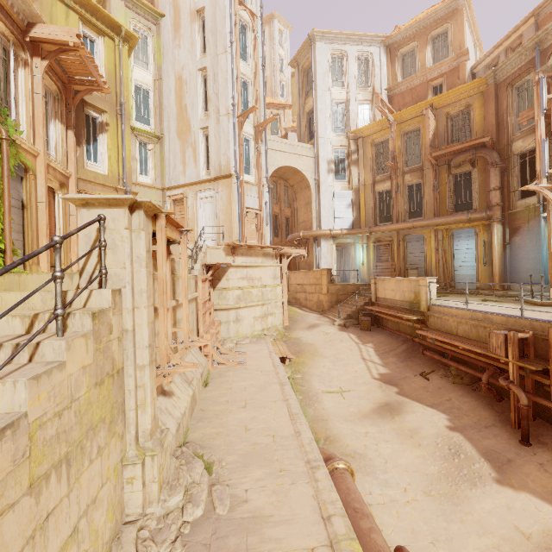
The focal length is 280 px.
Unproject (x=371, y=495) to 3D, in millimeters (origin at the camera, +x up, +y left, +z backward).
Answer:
(-4862, -2111, -6113)

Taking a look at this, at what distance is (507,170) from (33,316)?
2128 centimetres

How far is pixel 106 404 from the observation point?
3.34 metres

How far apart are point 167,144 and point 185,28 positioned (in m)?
7.68

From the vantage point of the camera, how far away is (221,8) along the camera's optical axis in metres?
17.3

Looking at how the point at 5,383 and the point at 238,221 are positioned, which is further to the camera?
the point at 238,221

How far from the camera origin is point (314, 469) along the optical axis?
4.80m

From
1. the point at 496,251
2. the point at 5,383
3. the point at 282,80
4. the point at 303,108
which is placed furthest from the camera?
the point at 282,80

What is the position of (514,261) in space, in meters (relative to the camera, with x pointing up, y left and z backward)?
(0.80, -13.46, -15.58)

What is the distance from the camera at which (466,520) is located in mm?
5496

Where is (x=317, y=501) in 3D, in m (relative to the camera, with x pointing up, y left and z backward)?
(-3.40, -0.63, -4.16)

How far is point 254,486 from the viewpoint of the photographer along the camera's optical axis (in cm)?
450

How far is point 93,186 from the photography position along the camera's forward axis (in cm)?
1306

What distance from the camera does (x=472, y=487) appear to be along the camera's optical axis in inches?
241

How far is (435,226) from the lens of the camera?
1847 centimetres

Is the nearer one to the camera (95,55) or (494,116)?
(95,55)

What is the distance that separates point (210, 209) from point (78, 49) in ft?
30.5

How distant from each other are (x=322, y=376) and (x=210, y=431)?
20.2ft

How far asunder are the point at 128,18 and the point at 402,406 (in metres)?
26.9

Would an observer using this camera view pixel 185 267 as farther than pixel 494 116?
No

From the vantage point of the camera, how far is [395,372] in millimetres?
11164

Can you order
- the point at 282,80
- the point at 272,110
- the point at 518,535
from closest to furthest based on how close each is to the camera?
the point at 518,535 < the point at 272,110 < the point at 282,80

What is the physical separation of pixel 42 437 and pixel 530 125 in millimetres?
22178
